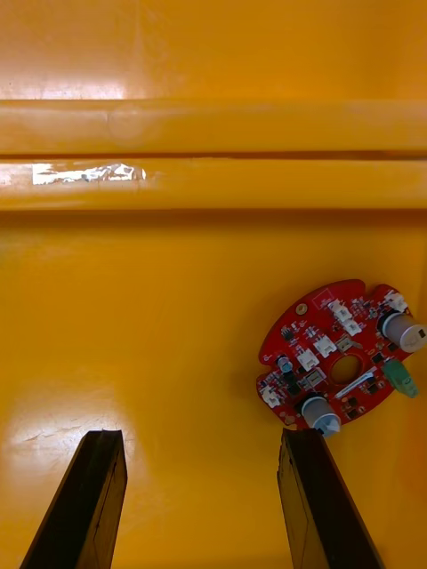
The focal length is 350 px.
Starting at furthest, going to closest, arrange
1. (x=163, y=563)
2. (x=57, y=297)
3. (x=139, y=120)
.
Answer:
(x=163, y=563) > (x=57, y=297) > (x=139, y=120)

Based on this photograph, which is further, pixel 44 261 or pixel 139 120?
pixel 44 261

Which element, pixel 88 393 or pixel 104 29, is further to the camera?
pixel 88 393

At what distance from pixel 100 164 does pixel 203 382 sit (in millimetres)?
133

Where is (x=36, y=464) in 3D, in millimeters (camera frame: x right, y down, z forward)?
(-97, 109, 200)

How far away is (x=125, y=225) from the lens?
0.172m

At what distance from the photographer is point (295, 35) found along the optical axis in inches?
6.22

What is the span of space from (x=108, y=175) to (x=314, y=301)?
115 mm

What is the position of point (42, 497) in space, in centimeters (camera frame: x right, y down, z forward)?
(-9.7, 13.2, 20.5)

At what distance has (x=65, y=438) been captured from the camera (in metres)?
0.198

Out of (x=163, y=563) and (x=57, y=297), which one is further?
(x=163, y=563)

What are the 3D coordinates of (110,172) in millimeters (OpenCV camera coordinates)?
(-29, -31, 106)

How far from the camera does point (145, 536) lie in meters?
0.218

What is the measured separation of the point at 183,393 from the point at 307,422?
2.71 inches

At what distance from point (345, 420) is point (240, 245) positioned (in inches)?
4.80

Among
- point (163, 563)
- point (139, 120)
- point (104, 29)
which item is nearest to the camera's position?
point (139, 120)

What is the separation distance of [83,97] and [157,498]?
8.88 inches

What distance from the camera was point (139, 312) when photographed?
18.4cm

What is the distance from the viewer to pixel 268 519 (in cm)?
22.1

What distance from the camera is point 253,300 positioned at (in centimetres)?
18.6

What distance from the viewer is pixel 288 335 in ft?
0.578

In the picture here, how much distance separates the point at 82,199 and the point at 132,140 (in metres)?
0.023

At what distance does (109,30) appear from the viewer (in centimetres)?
15.3
